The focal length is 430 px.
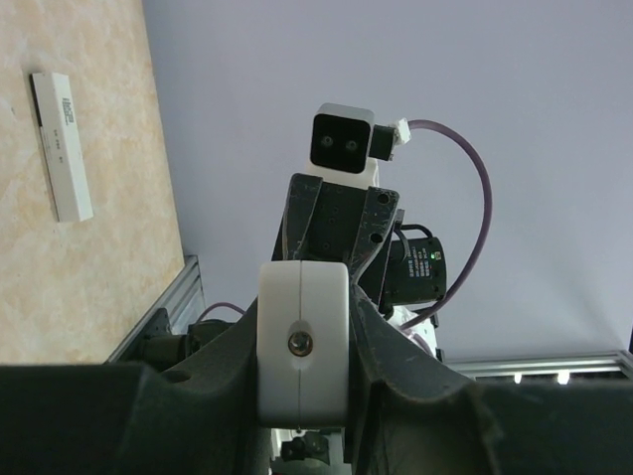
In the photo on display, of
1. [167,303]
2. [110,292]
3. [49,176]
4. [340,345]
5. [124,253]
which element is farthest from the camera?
[167,303]

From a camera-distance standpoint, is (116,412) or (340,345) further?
(340,345)

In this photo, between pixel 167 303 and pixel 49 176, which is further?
pixel 167 303

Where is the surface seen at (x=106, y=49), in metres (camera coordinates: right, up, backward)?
(-0.287, 0.257, -0.580)

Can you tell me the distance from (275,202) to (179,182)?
7.77 inches

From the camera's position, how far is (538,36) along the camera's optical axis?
2.509 feet

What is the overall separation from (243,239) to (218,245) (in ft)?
0.187

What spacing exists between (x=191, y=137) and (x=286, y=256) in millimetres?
662

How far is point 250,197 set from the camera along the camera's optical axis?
2.845 feet

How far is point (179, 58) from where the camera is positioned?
2.583 ft

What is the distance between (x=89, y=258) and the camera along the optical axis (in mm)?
511

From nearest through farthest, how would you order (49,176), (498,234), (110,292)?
(49,176) → (110,292) → (498,234)

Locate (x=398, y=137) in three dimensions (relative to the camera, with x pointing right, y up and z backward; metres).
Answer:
(0.061, 0.074, -0.319)

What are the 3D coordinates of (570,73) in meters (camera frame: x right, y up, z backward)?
(0.465, 0.301, -0.782)

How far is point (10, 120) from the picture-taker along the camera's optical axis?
1.282 feet

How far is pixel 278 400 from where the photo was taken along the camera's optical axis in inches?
3.49

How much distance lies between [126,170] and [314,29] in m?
0.417

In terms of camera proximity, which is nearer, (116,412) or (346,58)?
(116,412)

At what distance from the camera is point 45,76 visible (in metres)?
0.419

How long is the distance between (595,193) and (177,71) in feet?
2.769

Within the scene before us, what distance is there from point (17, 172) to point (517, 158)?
803 millimetres

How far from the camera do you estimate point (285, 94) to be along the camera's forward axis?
2.642ft

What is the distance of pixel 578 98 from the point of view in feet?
2.607
